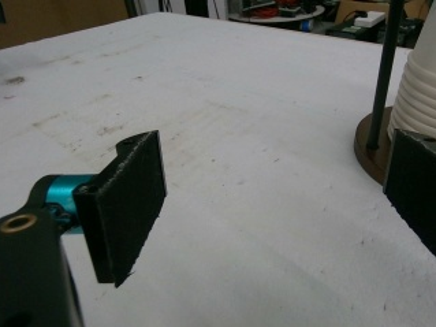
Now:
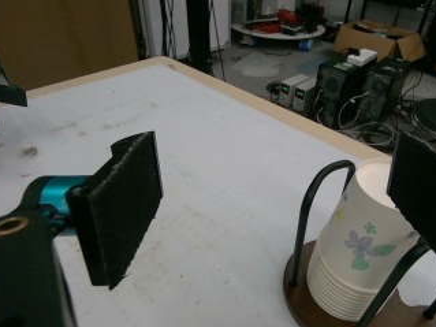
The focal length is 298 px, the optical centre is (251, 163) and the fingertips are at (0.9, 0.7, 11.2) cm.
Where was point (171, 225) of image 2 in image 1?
[192, 118]
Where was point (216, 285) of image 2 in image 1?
[263, 164]
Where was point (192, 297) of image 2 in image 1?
[232, 178]
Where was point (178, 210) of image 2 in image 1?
[198, 105]
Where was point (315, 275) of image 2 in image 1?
[410, 113]
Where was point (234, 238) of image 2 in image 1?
[276, 122]
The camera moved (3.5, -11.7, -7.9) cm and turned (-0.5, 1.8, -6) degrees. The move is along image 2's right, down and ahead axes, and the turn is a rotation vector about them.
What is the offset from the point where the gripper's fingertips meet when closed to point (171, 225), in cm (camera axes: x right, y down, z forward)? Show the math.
Same point in image 1: (192, 118)
Lens distortion: small
Without the rotation = (192, 118) rotated by (0.5, -1.8, 6) degrees = (187, 109)
Parallax in y = 109 - 225 = -116 px
Pixels from centre = 109 - 163 = -54 px
Depth = (focal length · move down - pixels from centre · move ahead) / parallax = (298 · (-11.7) - (-54) · (-7.9)) / (-116) = (-3486.6 - 426.6) / (-116) = -3913.2 / (-116) = 33.7 cm
Right of the camera = (x - centre x) · depth / focal length = (171 - 251) · 33.7 / 298 = -9.0 cm
Down from the camera = (y - centre y) · depth / focal length = (225 - 163) · 33.7 / 298 = 7.0 cm
From the fingertips = (right, down, depth) - fingertips = (-9.0, 7.0, 33.7) - (0.9, 0.7, 11.2) = (-9.9, 6.3, 22.5) cm
Would the fingertips close on that exact spot? no
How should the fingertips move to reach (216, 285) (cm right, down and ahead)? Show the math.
Same point in image 1: (263, 164)
Lens distortion: small
Without the rotation = (263, 164) rotated by (0.5, -1.8, 6) degrees = (254, 162)
Parallax in y = 162 - 285 = -123 px
Pixels from centre = 162 - 163 = -1 px
Depth = (focal length · move down - pixels from centre · move ahead) / parallax = (298 · (-11.7) - (-1) · (-7.9)) / (-123) = (-3486.6 - 7.9) / (-123) = -3494.5 / (-123) = 28.4 cm
Right of the camera = (x - centre x) · depth / focal length = (216 - 251) · 28.4 / 298 = -3.3 cm
Down from the camera = (y - centre y) · depth / focal length = (285 - 163) · 28.4 / 298 = 11.6 cm
From the fingertips = (right, down, depth) - fingertips = (-3.3, 11.6, 28.4) - (0.9, 0.7, 11.2) = (-4.2, 10.9, 17.2) cm
Would the fingertips close on that exact spot? no
